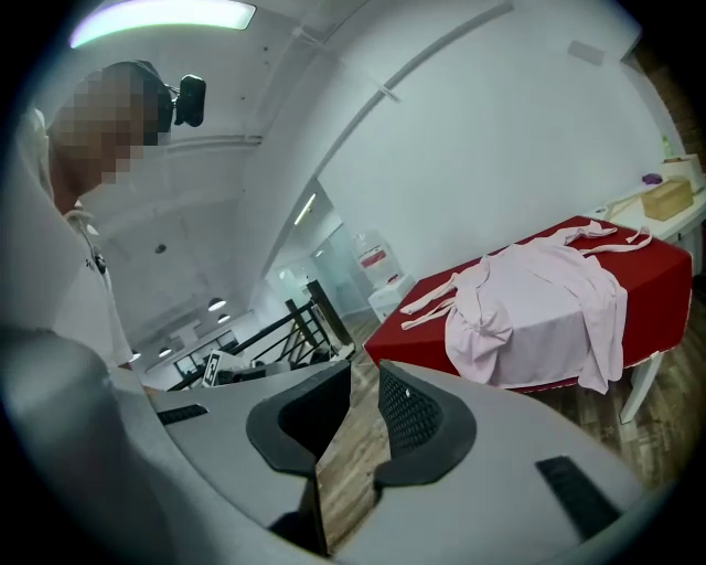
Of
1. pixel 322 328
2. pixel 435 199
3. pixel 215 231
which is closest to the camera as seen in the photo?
pixel 435 199

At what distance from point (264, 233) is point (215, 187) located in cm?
125.7

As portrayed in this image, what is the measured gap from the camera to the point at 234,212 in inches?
117.27

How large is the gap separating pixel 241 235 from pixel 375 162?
12.544ft

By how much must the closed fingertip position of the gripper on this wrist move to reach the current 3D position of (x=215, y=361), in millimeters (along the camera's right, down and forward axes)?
(-218, 71, 90)

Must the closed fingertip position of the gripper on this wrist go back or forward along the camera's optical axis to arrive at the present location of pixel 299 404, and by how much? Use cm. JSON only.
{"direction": "back", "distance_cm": 4.5}

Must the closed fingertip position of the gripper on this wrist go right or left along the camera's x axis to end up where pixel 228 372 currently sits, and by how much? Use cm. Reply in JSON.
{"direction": "left", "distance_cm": 17.9}

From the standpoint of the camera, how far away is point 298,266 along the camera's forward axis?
4.51 metres

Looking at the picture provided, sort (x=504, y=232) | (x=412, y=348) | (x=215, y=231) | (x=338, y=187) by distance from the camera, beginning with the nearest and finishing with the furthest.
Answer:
(x=412, y=348) < (x=504, y=232) < (x=338, y=187) < (x=215, y=231)

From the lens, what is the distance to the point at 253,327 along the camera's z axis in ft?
16.56

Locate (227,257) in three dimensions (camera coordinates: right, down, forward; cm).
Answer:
(-374.1, -66.8, 397.0)

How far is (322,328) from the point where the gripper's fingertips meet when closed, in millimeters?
2428

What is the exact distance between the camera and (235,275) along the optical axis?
15.238 ft

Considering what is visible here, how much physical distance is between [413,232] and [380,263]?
0.34 meters

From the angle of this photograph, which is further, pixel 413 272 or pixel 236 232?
pixel 236 232

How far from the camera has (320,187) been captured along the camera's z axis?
5.823ft

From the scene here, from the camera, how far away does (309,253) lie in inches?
185.02

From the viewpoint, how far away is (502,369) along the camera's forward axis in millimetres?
362

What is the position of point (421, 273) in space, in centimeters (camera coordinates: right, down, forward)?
(48.0, -6.5, 126.4)

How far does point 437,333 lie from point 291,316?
79.46 inches

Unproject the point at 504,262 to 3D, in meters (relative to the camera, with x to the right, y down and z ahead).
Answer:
(0.696, -0.093, 0.659)

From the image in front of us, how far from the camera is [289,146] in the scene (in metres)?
1.51

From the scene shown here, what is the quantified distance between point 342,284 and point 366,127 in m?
3.56

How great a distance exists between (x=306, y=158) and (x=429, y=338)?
1890mm

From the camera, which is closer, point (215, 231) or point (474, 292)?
point (474, 292)

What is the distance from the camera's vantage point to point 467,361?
0.40 meters

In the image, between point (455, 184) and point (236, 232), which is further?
point (236, 232)
